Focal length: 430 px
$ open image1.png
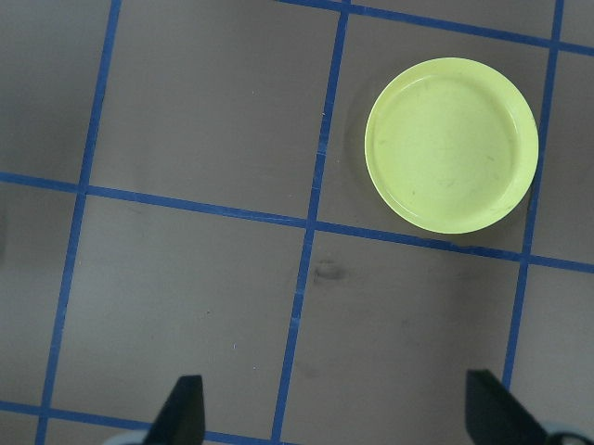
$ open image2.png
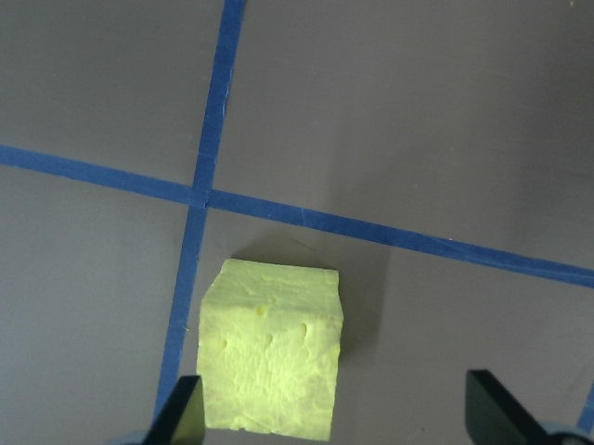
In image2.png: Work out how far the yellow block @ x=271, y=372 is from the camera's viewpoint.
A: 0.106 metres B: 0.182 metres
B
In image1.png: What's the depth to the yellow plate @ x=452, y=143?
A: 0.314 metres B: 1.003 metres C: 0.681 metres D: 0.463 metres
D
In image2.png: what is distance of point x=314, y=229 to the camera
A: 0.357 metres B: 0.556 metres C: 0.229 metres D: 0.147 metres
C
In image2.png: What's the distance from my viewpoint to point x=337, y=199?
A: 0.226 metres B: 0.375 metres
A
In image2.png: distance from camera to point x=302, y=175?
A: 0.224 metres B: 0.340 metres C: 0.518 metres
A
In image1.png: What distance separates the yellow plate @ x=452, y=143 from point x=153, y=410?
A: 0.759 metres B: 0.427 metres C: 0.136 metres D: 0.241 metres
B
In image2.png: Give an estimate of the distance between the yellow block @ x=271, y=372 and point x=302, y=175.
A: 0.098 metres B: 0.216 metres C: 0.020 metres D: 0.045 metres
A
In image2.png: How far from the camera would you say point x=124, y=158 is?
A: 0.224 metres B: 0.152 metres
A
